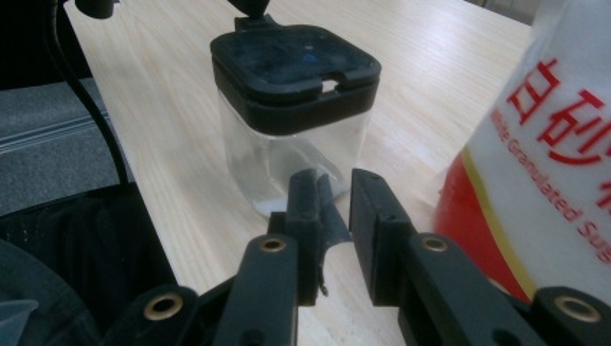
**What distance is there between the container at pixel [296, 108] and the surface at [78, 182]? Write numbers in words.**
One hundred nine centimetres

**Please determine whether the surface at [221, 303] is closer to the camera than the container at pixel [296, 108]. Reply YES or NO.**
YES

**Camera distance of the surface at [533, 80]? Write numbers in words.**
Twelve centimetres

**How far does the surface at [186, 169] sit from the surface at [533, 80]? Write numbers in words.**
Twenty centimetres

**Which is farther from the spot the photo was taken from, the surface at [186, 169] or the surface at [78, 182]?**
The surface at [78, 182]

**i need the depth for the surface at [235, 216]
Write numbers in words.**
Twenty centimetres

